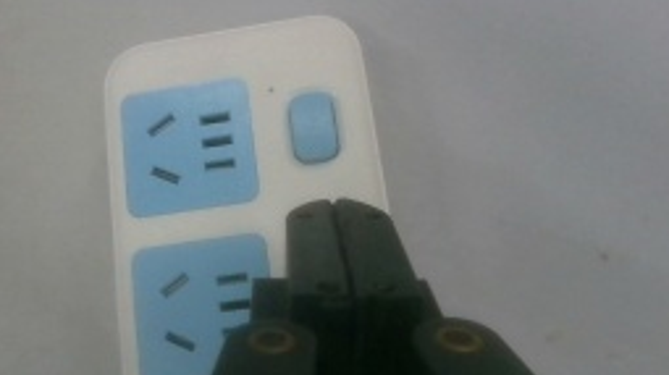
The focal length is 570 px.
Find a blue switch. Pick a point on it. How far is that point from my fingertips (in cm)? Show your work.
Where the fingertips would meet: pixel (327, 240), depth ≈ 11.2 cm
Blue switch: pixel (313, 127), depth ≈ 14.3 cm
Ahead = object depth - fingertip depth = 14.3 - 11.2 = 3.1 cm
Right of the fingertips ≈ -0.1 cm
Down from the fingertips ≈ -2.6 cm
Distance = √(ahead² + right² + down²) = √(3.1² + (-0.1)² + (-2.6)²) = 4.0 cm
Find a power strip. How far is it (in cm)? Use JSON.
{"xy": [226, 142], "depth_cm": 14.5}
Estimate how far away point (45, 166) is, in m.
0.180
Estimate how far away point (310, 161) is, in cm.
14.2
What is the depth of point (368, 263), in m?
0.083
